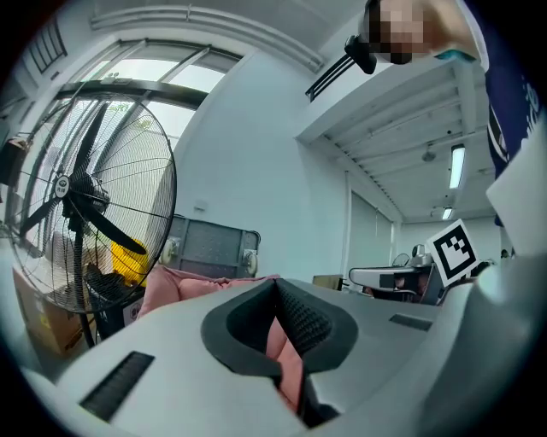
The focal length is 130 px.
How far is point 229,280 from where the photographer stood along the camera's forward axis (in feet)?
1.908

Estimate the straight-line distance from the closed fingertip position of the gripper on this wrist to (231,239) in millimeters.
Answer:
861

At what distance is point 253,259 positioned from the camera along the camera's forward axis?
80.5 cm

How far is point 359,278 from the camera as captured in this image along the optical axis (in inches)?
6.51

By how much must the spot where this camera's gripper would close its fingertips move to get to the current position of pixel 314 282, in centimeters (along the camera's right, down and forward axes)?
(51.2, 78.0, 138.5)

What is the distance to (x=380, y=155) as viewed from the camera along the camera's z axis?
174.5 centimetres

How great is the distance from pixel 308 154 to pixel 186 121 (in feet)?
5.486

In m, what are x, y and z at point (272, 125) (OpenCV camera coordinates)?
(-0.020, -1.132, 1.406)

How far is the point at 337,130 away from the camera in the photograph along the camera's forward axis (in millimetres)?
1584

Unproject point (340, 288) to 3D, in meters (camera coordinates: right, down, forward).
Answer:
(0.939, 1.000, 1.574)

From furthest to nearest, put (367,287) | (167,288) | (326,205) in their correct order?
(326,205), (167,288), (367,287)

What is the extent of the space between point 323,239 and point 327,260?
1.036 ft

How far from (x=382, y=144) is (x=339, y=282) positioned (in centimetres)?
221.7

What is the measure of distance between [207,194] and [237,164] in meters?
0.406

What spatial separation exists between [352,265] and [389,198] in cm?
261.4

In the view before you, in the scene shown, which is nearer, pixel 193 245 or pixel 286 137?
pixel 193 245

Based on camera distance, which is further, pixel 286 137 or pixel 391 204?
pixel 391 204

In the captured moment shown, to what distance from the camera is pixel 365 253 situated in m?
2.486

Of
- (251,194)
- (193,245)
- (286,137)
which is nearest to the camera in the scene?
(193,245)

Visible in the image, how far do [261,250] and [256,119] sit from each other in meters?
1.490

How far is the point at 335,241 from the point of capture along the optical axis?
177.6cm

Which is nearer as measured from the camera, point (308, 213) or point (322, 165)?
point (308, 213)

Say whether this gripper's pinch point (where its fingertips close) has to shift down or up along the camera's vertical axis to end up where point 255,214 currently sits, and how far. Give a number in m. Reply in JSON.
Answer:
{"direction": "up", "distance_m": 0.078}

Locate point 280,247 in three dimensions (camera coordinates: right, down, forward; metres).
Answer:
(0.072, 0.310, 1.316)

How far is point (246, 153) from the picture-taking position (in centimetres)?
121.9

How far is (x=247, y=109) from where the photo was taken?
1.258 metres

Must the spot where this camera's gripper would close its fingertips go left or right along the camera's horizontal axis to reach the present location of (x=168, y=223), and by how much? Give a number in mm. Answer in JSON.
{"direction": "left", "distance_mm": 356}
